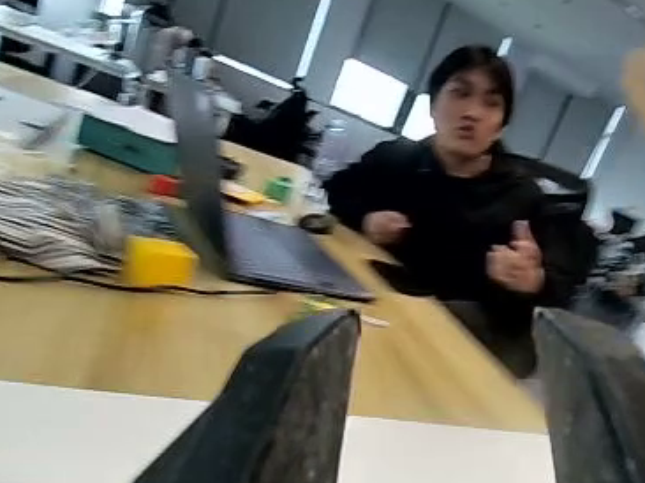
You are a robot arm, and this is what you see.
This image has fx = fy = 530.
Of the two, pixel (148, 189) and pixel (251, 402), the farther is pixel (148, 189).
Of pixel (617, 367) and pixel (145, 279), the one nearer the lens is pixel (617, 367).
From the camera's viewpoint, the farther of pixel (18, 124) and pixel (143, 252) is pixel (18, 124).
